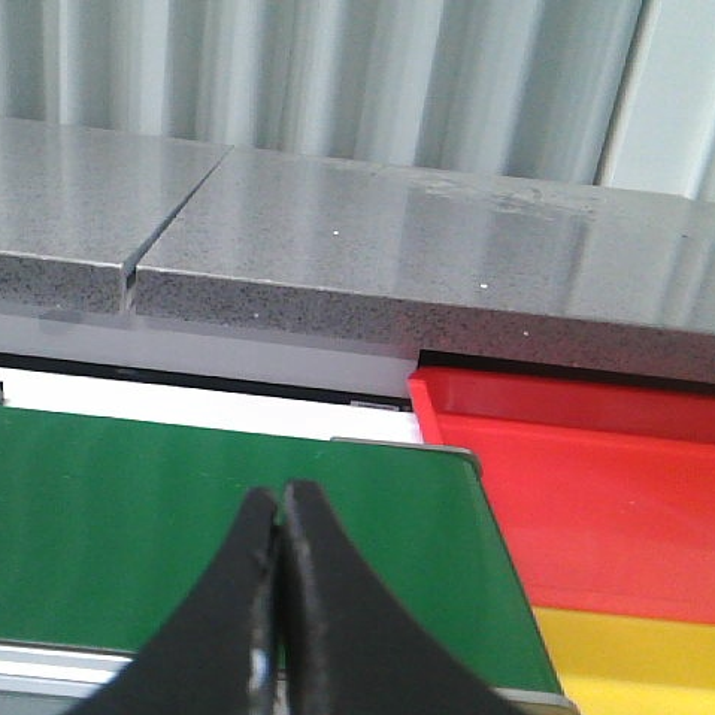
Side offset from my fingertips to the red tray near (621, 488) (centimetres)?
That's 22.3 centimeters to the right.
How far off is the red tray from whoever took this picture (centimetres)?
I'd say 49.2 centimeters.
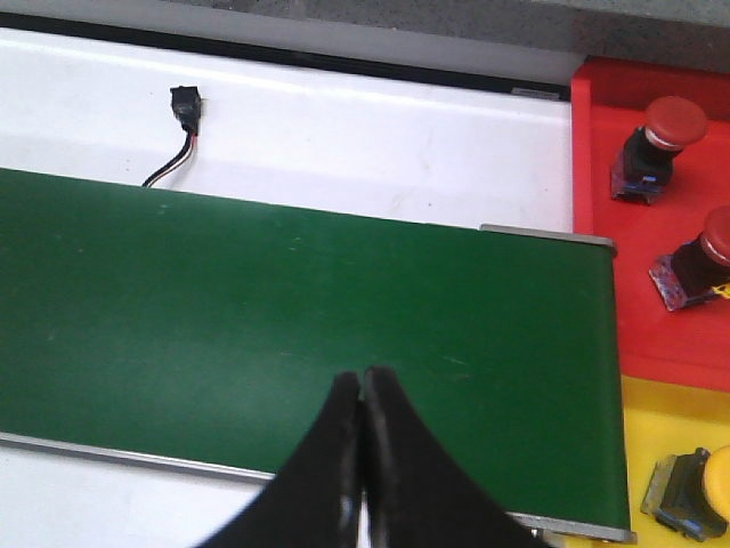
Side offset from my fingertips to the red plastic tray near (680, 347) (centimetres)?
That's 20.0 centimeters to the right.
How far off is the yellow tray near (670, 419) from whoever took this picture (centimetres)?
I'd say 34.4 centimeters.
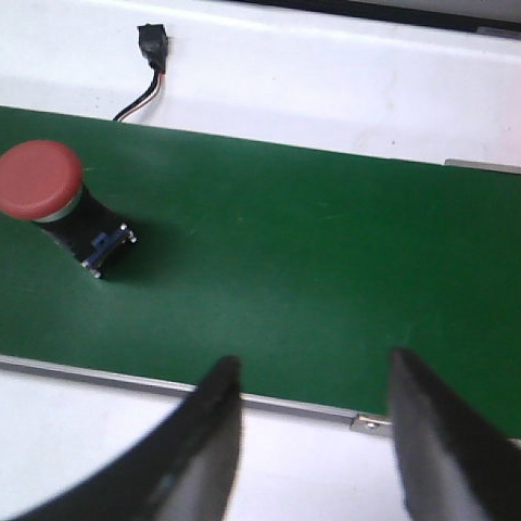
Side offset from my fingertips to the round red-capped push button near (37, 176) (centimetres)?
That's 11.6 centimeters to the left.
How far off is the round red-capped push button near (37, 176) from whoever took this picture (centimetres)?
I'd say 21.9 centimeters.
